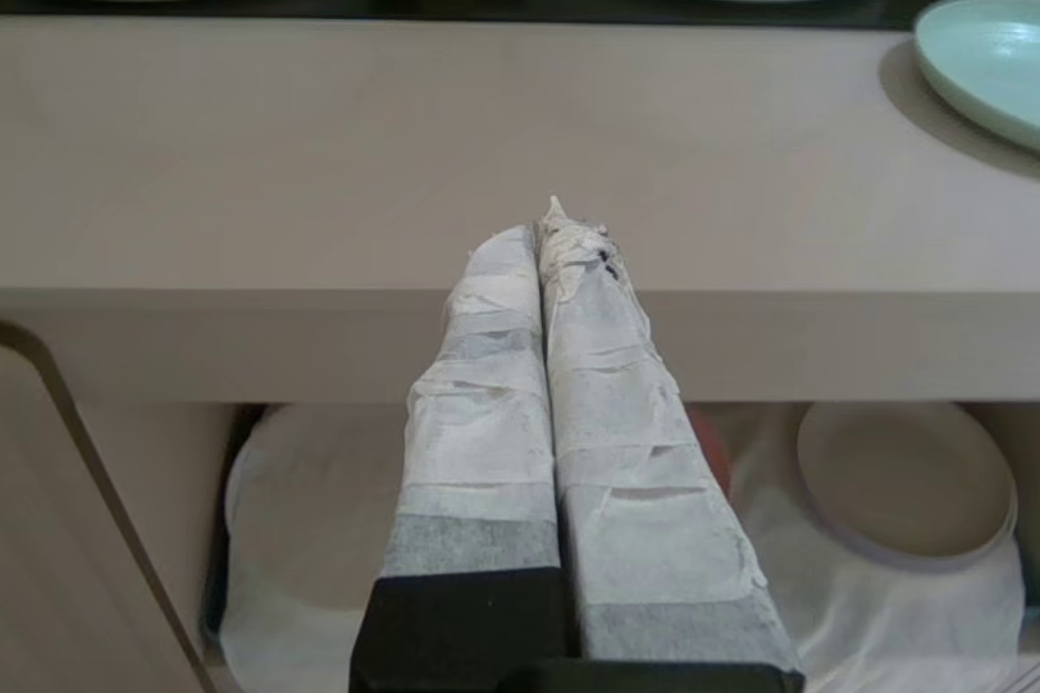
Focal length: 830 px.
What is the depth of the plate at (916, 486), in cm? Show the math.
Physical span ≈ 19.6 cm
Edges: (804, 486), (1013, 486)
Span in the image = 1013 - 804 = 209 px
Depth = focal length · physical span / span in the image = 830 · 19.6 / 209 = 77.8 cm
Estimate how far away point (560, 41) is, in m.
0.569
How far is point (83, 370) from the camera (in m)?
0.426
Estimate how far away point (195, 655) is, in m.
0.702
